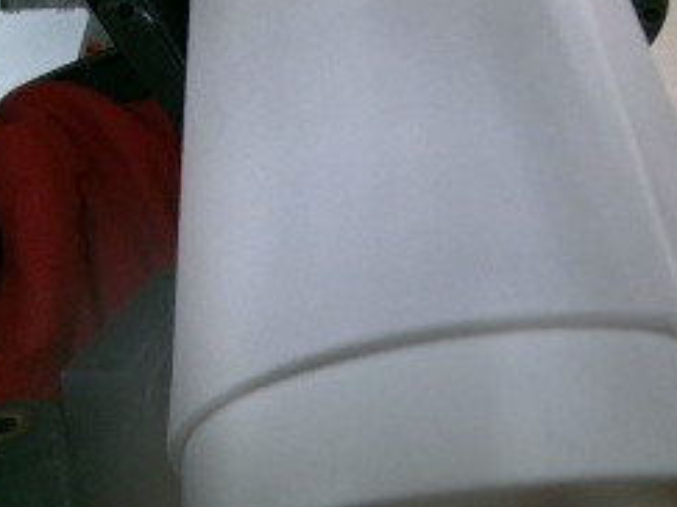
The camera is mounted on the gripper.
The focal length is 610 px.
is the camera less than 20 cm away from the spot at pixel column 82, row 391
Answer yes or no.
Yes.
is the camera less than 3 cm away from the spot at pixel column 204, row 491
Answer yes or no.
No.
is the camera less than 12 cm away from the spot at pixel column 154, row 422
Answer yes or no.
Yes.
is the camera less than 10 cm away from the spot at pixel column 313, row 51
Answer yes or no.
Yes.
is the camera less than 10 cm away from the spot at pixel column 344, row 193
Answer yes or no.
Yes.
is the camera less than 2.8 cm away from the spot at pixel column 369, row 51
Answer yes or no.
No.
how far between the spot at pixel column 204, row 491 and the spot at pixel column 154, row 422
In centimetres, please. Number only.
1.2
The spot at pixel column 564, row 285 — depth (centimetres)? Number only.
5.5
